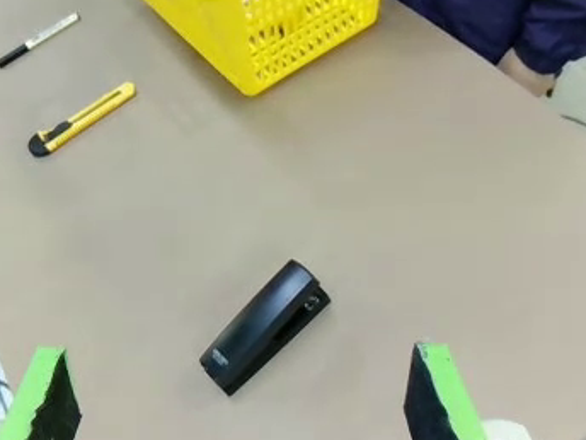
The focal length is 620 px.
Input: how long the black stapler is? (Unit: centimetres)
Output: 11.3
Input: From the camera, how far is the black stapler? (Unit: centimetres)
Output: 47.3
